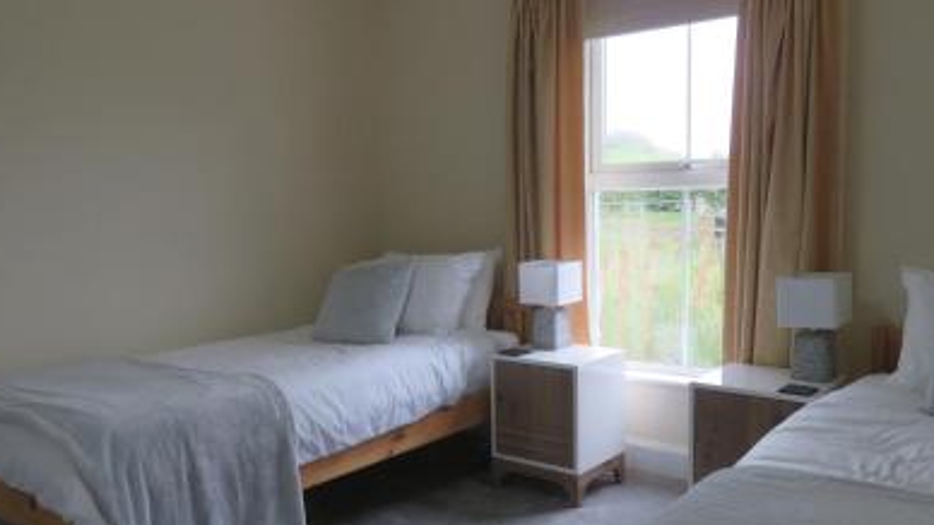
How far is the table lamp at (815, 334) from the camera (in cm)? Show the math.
Edge pixels: (814, 271), (814, 386)
Actual size ≈ 40.5 cm
Size in the image = 386 - 271 = 115 px
Focal length ≈ 820 px
Distance from the camera = focal length · actual size / size in the image = 820 · 40.5 / 115 = 288.8 cm
